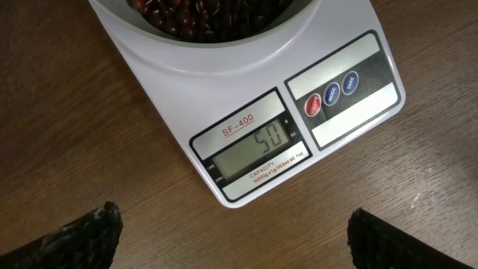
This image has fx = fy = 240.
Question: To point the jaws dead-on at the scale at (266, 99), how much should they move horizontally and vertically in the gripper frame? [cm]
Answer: right: 1.8 centimetres and up: 2.3 centimetres

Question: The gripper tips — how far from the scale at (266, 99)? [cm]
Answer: 8.7 centimetres

